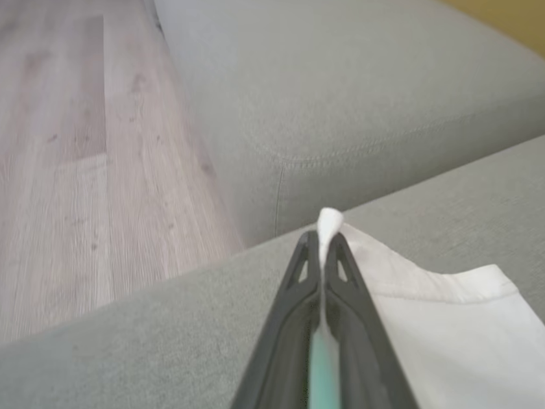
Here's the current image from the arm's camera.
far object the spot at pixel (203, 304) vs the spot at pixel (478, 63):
the spot at pixel (478, 63)
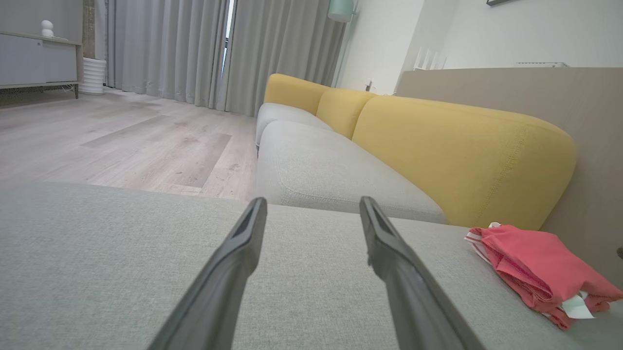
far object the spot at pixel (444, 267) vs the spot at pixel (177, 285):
the spot at pixel (444, 267)
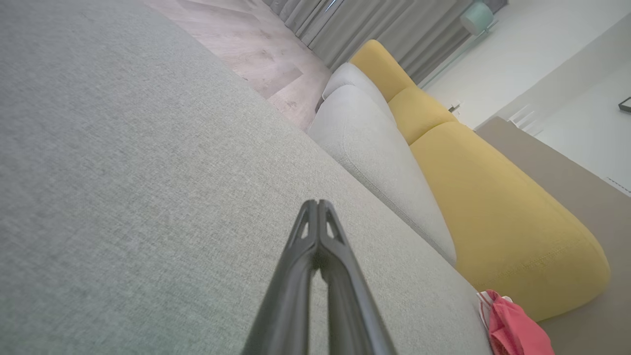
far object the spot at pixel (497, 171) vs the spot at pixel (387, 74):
the spot at pixel (387, 74)
